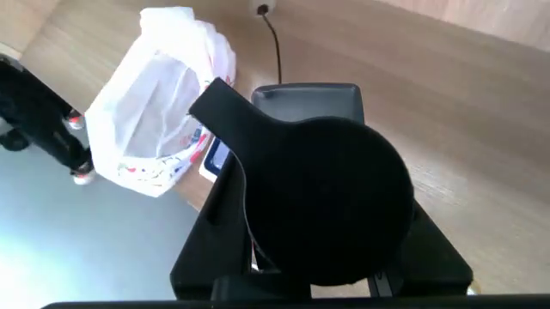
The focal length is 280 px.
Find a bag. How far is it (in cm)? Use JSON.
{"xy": [148, 137], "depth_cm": 55.7}
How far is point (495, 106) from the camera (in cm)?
39.4
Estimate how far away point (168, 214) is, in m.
1.36
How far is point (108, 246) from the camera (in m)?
1.41
